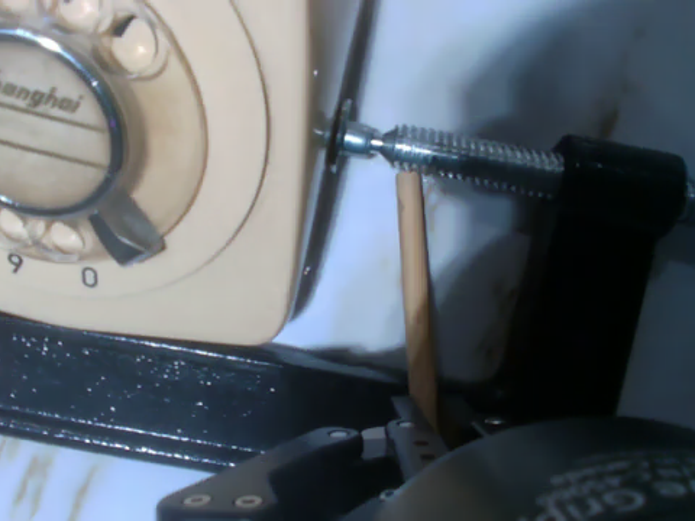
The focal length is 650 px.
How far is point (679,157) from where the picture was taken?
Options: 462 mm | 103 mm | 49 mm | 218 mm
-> 218 mm
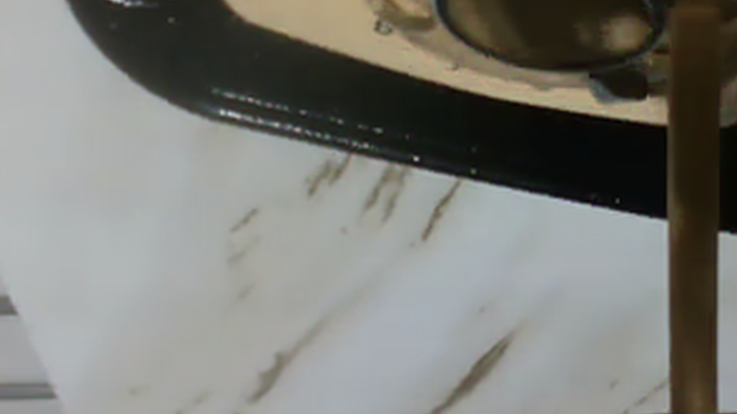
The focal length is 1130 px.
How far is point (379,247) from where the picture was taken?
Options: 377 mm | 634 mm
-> 377 mm
